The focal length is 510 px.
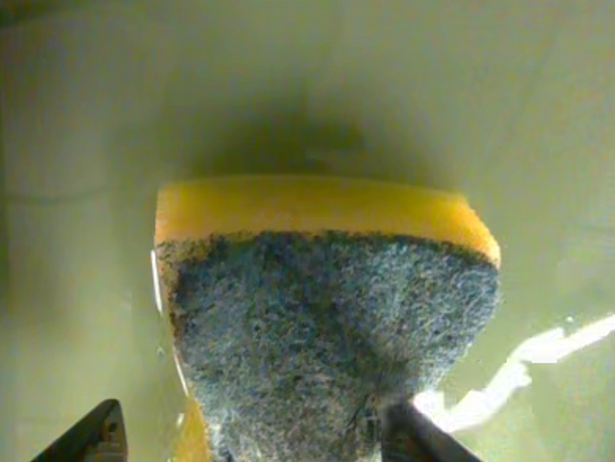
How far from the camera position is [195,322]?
0.247 ft

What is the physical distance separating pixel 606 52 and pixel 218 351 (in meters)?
0.083

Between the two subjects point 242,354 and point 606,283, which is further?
point 606,283

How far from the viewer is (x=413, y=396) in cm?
8.7

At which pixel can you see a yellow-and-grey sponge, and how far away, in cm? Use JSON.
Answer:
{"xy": [327, 322], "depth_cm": 7.8}

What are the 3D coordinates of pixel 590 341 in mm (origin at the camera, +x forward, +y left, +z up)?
(118, -62, -25)

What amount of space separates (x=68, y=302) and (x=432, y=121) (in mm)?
79

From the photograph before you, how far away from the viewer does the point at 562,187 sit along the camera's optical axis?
0.102m

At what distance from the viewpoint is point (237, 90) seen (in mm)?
88

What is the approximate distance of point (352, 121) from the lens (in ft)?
0.304

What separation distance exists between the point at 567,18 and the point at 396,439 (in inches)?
3.00

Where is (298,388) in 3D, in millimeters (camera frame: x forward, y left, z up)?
(82, 2, -26)

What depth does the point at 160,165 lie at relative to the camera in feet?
0.300

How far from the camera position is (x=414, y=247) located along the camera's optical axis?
0.249 ft

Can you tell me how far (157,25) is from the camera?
8.3cm

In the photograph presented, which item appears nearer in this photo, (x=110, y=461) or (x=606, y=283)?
(x=110, y=461)

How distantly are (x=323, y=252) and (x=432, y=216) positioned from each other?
0.022 m
